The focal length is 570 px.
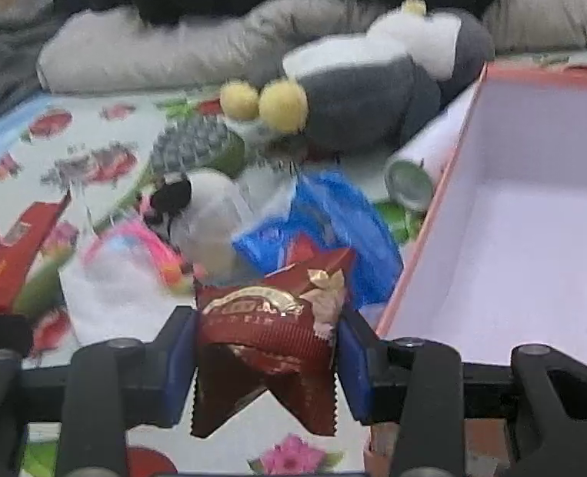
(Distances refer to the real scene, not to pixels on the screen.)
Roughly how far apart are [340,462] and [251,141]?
41.6 centimetres

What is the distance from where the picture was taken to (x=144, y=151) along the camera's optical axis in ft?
2.199

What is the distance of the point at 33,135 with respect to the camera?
0.727m

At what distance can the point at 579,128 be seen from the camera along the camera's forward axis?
18.39 inches

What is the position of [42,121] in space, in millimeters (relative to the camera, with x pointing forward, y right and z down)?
(754, -361, -164)

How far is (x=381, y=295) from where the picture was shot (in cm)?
39.1

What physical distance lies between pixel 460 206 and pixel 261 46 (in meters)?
0.432

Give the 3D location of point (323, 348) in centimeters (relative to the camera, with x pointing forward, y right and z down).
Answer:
(12.9, 0.7, 2.5)

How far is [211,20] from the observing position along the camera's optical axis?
32.75 inches

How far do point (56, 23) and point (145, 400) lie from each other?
1.148 m

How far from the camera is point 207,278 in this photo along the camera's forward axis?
0.468 metres

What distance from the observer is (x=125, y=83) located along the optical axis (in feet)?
2.630

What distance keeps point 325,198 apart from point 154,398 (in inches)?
13.73

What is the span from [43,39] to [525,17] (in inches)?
34.19

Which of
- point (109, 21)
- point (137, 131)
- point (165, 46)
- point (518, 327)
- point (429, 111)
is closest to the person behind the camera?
point (518, 327)

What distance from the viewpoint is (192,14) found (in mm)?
840

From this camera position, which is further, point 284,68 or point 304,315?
point 284,68

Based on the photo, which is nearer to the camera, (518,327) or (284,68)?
(518,327)

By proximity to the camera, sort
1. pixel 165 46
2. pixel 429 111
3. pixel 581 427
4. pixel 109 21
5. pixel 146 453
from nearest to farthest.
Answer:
pixel 581 427, pixel 146 453, pixel 429 111, pixel 165 46, pixel 109 21

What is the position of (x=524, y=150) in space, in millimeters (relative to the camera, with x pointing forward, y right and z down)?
(505, 219, -79)

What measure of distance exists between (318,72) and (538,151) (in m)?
0.225

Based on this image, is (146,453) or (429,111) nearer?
(146,453)

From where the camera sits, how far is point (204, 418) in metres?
0.140
